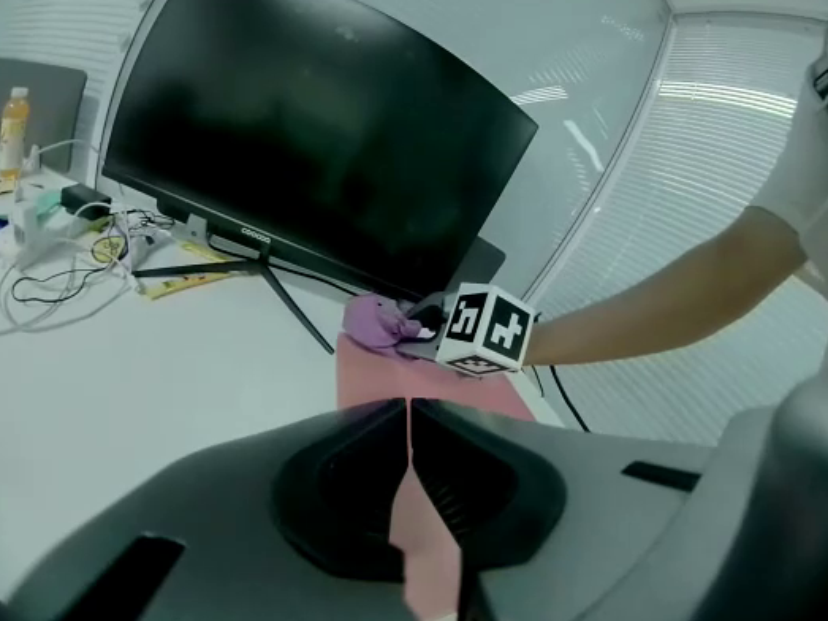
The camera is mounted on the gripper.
**the purple cloth @ column 376, row 322, width
Report lengths in inches.**
3.7 in.

